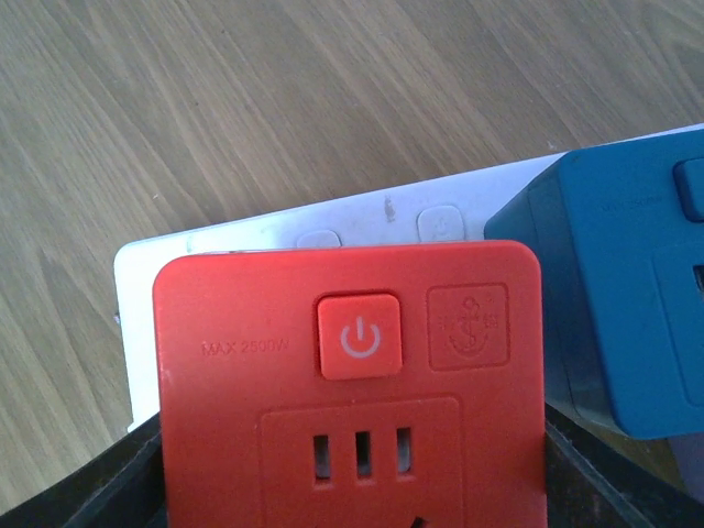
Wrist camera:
- the spot at (228, 438)/the spot at (106, 112) farther from lens: The spot at (106, 112).
- lens-to-spot at (142, 384) distance: 5.5 inches.
- measured depth of the spot at (267, 202): 7.1 inches.
- the spot at (419, 320) camera depth: 2.7 inches.
- depth at the spot at (400, 254): 2.7 inches.
- distance camera to the spot at (43, 35): 7.7 inches.
